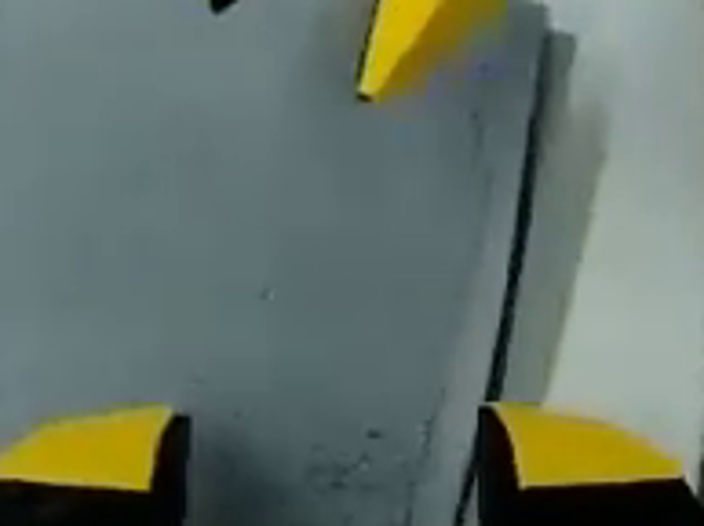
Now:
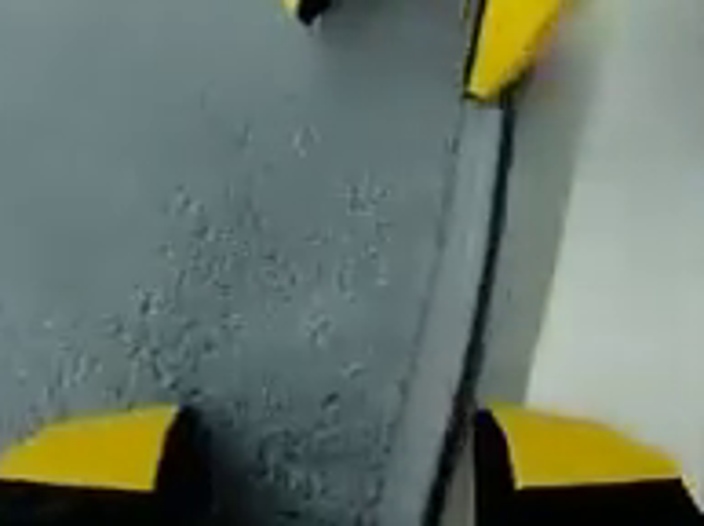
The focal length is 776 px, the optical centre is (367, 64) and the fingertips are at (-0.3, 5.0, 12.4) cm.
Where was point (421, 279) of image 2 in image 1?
[448, 333]
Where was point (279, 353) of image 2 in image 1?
[310, 379]
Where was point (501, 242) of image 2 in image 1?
[520, 281]
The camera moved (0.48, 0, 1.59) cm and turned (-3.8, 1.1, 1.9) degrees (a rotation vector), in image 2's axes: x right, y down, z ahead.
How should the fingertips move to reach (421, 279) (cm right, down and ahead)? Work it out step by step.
Match in image 1: (448, 333)
Lens distortion: too large to triangulate
Depth ~ 14.1 cm
Right of the camera = (x - centre x) * depth / focal length = (421 - 367) * 14.1 / 776 = 1.0 cm
Down from the camera = (y - centre y) * depth / focal length = (279 - 64) * 14.1 / 776 = 3.9 cm
From the fingertips = (right, down, depth) - fingertips = (1.0, 3.9, 14.1) - (-0.3, 5.0, 12.4) = (1.3, -1.1, 1.7) cm
Between the fingers? no
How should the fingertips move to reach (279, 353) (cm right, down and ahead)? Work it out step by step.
Match in image 1: (310, 379)
Lens distortion: too large to triangulate
Depth ~ 13.4 cm
Right of the camera ~ -1.6 cm
Down from the camera ~ 5.3 cm
From the fingertips = (right, down, depth) - fingertips = (-1.6, 5.3, 13.4) - (-0.3, 5.0, 12.4) = (-1.3, 0.3, 1.0) cm
Between the fingers? maybe
